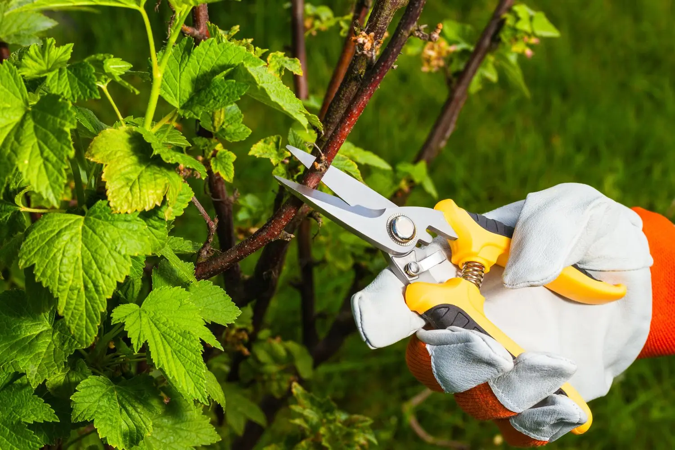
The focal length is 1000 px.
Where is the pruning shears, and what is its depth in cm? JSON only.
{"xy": [438, 266], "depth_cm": 51.1}
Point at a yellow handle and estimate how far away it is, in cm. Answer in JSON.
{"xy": [499, 254], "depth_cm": 51.7}
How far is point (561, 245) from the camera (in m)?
0.497
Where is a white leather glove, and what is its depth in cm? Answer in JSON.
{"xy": [538, 311], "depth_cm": 52.5}
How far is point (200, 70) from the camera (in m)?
0.459
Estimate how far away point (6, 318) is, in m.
0.476
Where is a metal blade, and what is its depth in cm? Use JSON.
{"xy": [374, 218], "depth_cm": 49.8}
